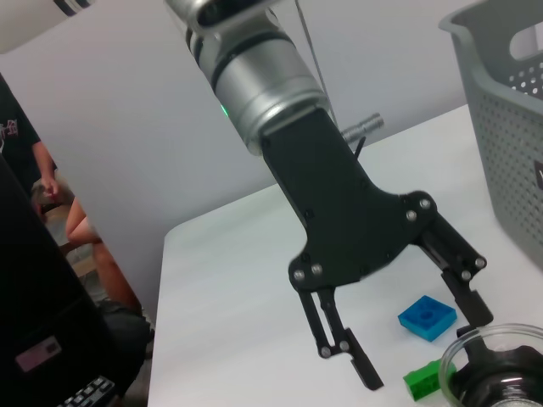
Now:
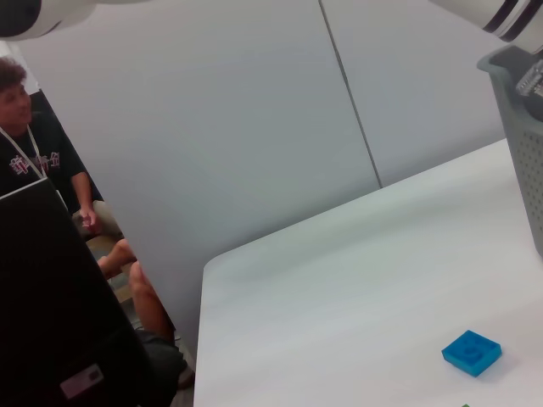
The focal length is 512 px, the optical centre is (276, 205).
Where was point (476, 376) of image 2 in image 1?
[431, 340]
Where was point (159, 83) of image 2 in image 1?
[112, 43]
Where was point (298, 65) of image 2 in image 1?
hidden
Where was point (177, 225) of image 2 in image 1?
[137, 193]
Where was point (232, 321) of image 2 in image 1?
[192, 291]
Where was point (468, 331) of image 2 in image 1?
[425, 297]
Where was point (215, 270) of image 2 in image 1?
[177, 239]
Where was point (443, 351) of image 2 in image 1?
[399, 316]
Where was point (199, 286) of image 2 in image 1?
[161, 256]
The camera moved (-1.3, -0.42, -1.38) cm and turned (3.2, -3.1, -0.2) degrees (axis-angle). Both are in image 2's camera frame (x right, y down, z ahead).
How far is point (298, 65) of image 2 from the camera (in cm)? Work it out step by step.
Match in image 1: hidden, so can't triangulate
Depth by eye: about 71.0 cm
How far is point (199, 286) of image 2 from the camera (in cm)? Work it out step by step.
Match in image 1: (161, 256)
Lens distortion: small
Without the rotation = (161, 256) rotated by (-3.2, 3.1, 0.2) degrees = (189, 284)
Disparity in x = 189 - 199 = -10 px
Pixels from centre = 189 - 276 = -87 px
Depth = (focal length * move right - pixels from centre * move ahead) / disparity = (512 * (-1.3) - (-87) * (-1.38)) / (-10) = (-665.6 - 120.06) / (-10) = -785.66 / (-10) = 78.6 cm
